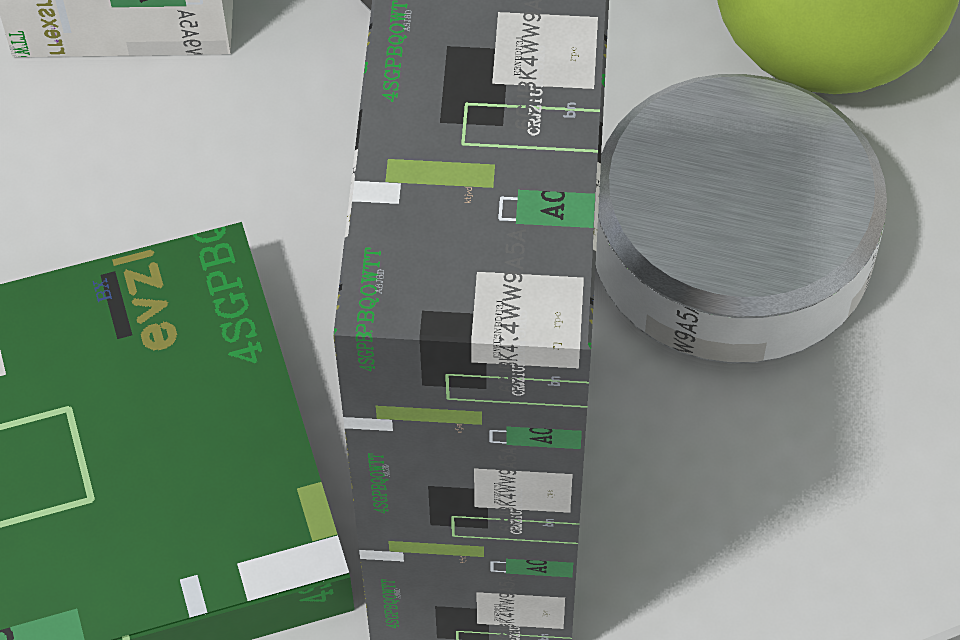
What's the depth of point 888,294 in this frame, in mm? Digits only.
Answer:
705
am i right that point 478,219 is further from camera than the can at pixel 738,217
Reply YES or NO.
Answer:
NO
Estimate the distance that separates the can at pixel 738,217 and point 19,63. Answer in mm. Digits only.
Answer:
239
